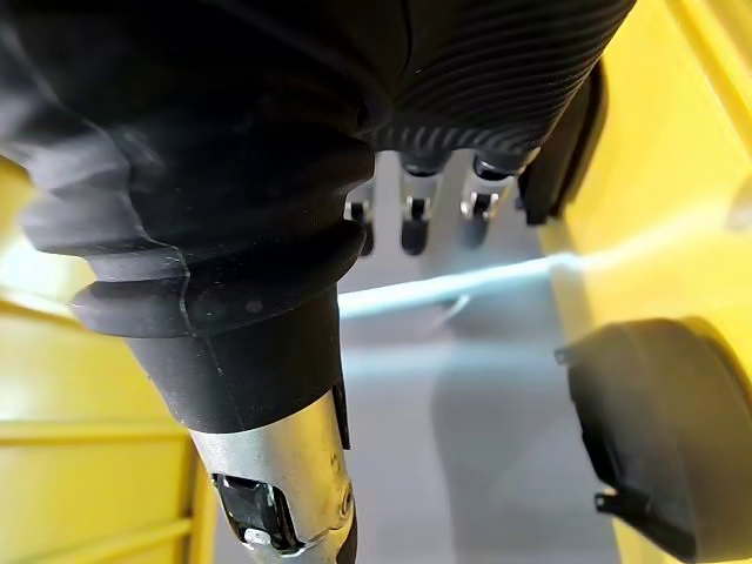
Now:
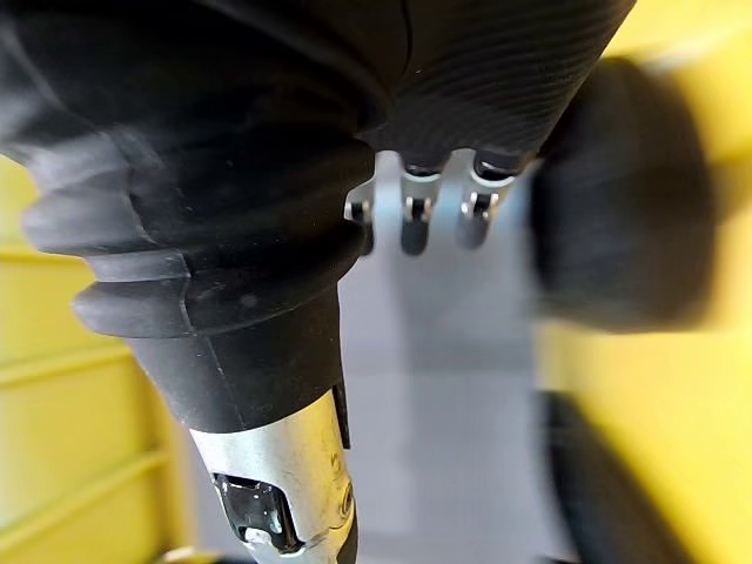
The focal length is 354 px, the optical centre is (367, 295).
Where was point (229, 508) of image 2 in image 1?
on the gripper
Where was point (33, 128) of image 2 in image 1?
on the gripper
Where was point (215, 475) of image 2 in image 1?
on the gripper
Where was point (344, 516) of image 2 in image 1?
on the gripper
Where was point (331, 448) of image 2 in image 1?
on the gripper
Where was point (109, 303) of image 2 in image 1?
on the gripper
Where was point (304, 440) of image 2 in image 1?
on the gripper
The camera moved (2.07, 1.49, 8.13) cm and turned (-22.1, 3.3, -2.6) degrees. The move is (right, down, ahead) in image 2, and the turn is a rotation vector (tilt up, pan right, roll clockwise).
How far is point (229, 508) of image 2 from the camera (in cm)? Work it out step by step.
In image 1: it moves with the camera, so can't triangulate
Depth ~ 9.1 cm
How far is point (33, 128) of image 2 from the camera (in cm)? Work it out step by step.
In image 1: it moves with the camera, so can't triangulate
Depth ~ 4.4 cm
